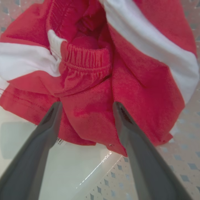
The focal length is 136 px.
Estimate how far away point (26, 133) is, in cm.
17.3
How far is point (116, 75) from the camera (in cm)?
11.7
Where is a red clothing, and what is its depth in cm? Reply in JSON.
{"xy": [92, 83], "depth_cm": 12.3}
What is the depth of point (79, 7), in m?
0.138
